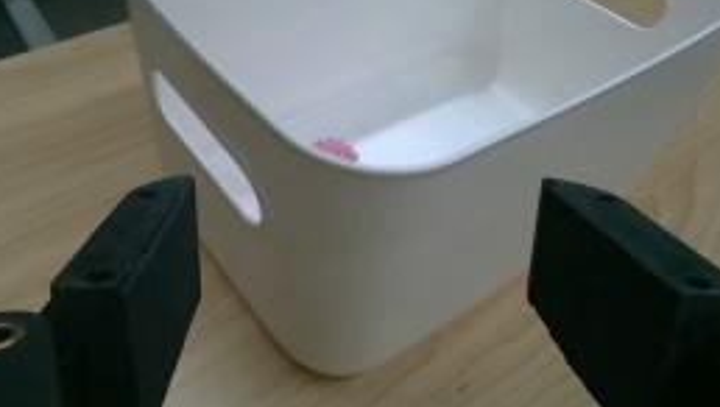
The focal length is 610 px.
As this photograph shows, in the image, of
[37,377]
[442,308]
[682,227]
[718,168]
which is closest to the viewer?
[37,377]

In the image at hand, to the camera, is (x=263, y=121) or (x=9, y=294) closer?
(x=263, y=121)

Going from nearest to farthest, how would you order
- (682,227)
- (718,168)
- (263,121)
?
1. (263,121)
2. (682,227)
3. (718,168)

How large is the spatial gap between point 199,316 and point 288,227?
0.374 ft

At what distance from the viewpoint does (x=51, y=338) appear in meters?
0.065

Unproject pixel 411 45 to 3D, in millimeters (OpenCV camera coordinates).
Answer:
(34, -108, 416)

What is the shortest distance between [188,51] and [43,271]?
160 millimetres

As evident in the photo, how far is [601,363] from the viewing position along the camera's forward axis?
0.283ft

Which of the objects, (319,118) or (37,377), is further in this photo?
(319,118)

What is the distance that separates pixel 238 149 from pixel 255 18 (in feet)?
0.492

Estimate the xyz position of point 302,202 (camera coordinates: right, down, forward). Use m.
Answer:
(-0.018, 0.000, 0.184)

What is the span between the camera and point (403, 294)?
228 mm

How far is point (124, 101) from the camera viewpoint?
1.250 feet

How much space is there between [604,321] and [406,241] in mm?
113

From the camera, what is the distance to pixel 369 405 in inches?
10.75

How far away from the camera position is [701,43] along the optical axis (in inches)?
9.51

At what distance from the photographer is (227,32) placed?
313 mm

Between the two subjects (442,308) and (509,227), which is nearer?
(509,227)

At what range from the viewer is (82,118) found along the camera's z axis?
0.366 metres

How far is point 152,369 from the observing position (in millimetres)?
76

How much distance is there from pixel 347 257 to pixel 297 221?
2.1 cm

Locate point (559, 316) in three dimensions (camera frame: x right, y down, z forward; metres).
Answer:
(0.030, 0.017, 0.096)

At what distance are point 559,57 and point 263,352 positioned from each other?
0.847 ft
